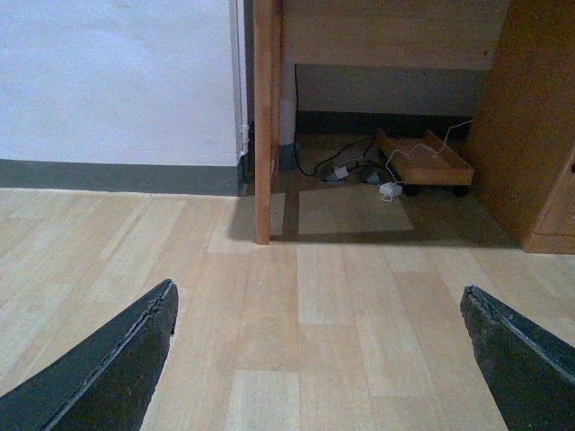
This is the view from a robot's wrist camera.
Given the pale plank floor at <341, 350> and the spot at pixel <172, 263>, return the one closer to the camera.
The pale plank floor at <341, 350>
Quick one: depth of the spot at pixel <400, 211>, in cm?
119.1 centimetres
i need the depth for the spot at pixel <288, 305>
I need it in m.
0.811 metres
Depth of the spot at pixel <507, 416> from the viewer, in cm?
8.3 centimetres
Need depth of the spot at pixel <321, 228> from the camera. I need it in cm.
108.4 centimetres
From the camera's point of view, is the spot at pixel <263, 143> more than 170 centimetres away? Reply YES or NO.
NO
